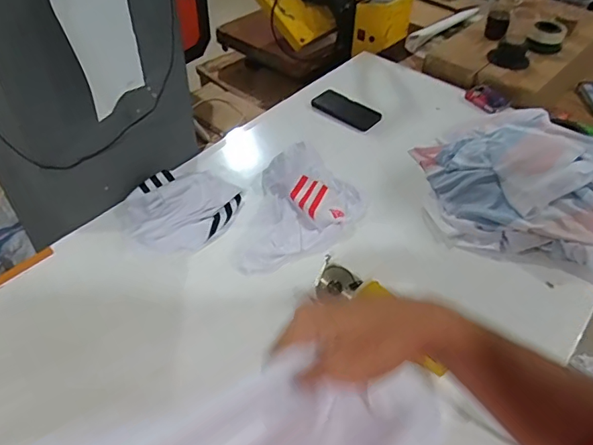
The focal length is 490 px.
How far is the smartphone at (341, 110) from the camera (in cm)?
121.8
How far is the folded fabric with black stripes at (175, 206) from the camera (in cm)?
94.1
